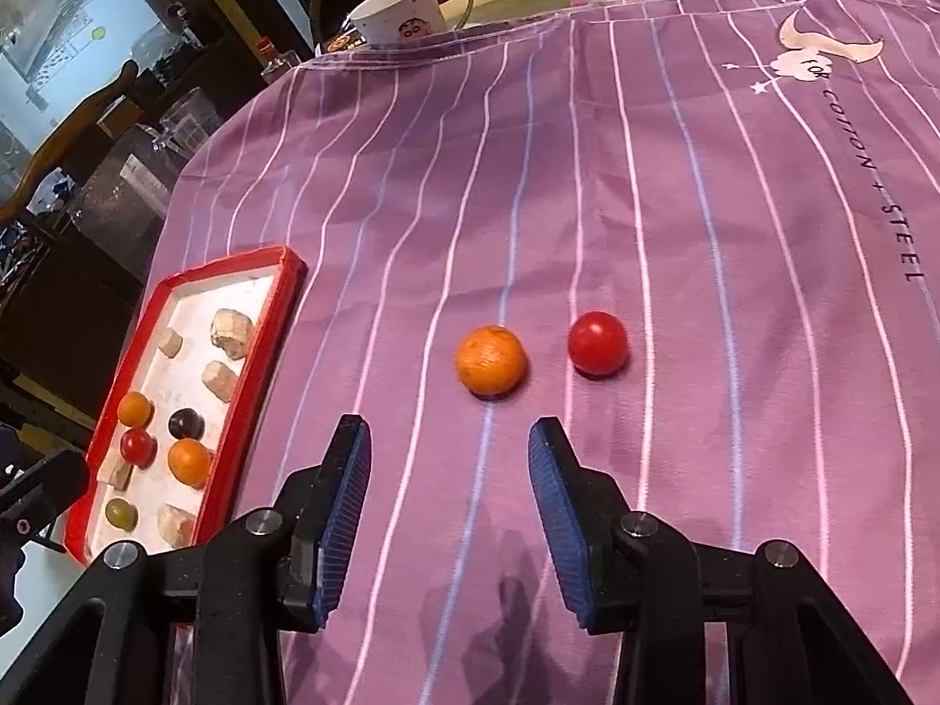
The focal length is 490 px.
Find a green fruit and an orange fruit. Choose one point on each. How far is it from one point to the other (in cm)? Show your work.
Green fruit: pixel (121, 513), depth ≈ 30.4 cm
Orange fruit: pixel (489, 360), depth ≈ 24.2 cm
Difference in the image plane ≈ 31.6 cm
Depth difference = 30.4 - 24.2 = 6.2 cm
Total distance = √(difference in the image plane² + depth difference²) = √(31.6² + 6.2²) = 32.2 cm
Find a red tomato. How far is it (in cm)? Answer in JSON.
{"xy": [598, 342], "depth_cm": 22.2}
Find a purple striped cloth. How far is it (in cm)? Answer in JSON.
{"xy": [692, 197], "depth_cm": 27.2}
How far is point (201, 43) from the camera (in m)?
1.357
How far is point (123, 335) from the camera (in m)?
1.155
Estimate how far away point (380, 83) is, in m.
0.519
